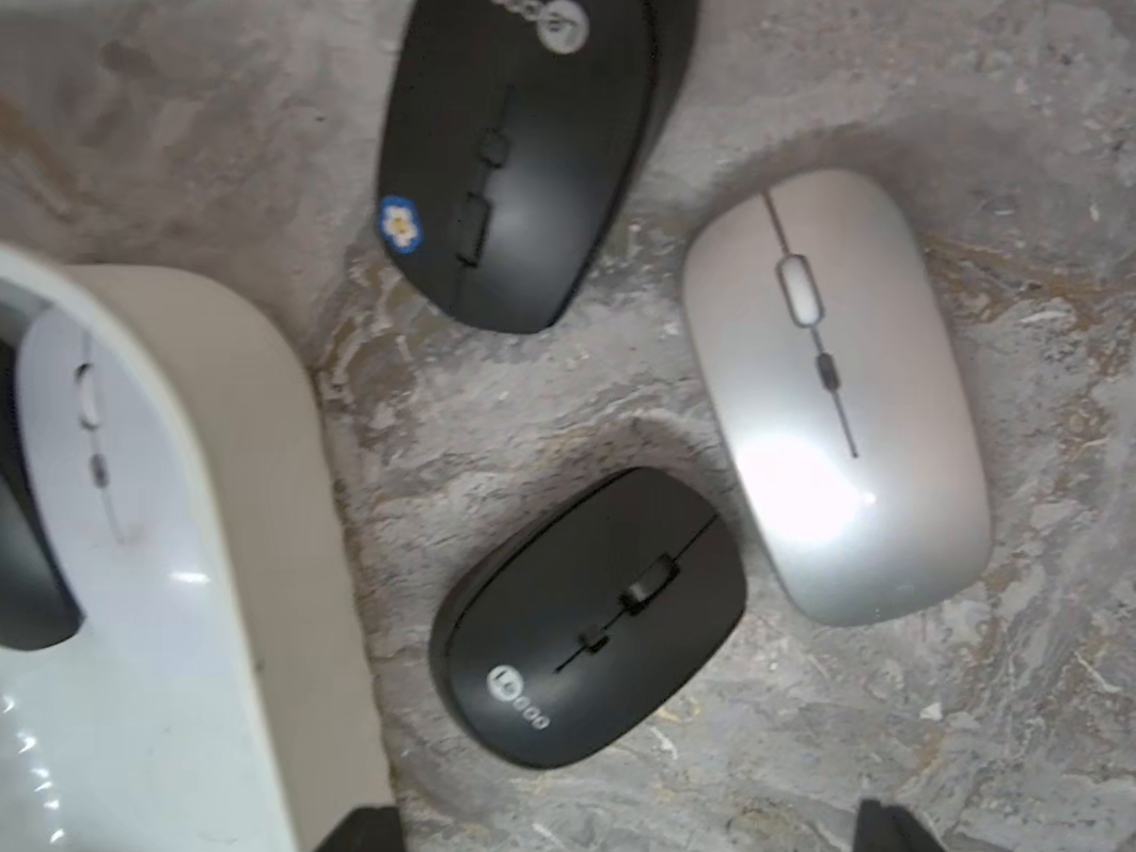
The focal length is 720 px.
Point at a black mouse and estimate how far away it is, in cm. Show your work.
Location: (550, 32)
Edges: (404, 39), (654, 139)
Apparent size = √((654 - 404)² + (139 - 39)²) = 269 px
Actual size ≈ 5.8 cm
Depth = focal length × actual size / apparent size = 720 × 5.8 / 269 = 15.5 cm
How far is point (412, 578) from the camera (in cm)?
22.2
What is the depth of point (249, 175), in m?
0.194
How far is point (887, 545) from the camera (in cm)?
18.1
